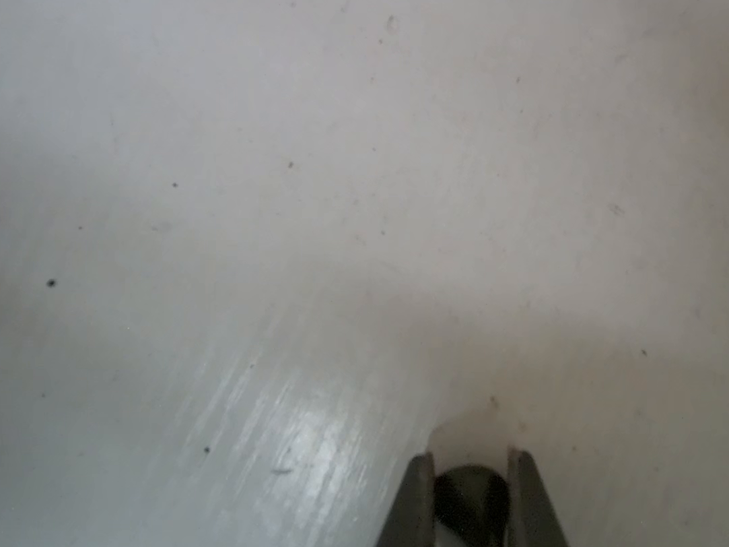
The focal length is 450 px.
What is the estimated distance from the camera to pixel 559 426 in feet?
0.314

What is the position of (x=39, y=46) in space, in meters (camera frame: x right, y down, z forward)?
(-0.072, -0.050, 0.119)

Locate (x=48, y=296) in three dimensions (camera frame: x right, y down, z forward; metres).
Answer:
(-0.067, 0.003, 0.120)

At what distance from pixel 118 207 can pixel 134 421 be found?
0.144 ft

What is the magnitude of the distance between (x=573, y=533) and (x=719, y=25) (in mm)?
110

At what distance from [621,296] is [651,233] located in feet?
0.047

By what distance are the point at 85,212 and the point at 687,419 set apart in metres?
0.140

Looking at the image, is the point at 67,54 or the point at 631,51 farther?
the point at 67,54

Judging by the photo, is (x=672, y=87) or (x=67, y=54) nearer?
(x=672, y=87)

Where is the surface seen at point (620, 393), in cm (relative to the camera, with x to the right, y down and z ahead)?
(5.6, 2.5, 9.2)

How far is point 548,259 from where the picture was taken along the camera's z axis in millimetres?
93

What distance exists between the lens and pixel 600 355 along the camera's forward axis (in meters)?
0.092

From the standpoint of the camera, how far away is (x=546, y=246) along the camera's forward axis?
0.305 feet

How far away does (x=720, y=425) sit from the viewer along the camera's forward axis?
0.087 metres

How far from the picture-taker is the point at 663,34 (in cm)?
8.4

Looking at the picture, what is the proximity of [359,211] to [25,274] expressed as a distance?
0.076 meters

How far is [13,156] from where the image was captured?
121 mm

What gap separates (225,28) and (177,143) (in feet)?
0.088

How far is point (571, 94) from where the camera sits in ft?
0.293

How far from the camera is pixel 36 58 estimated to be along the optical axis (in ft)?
0.392

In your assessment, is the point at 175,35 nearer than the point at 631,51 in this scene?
No
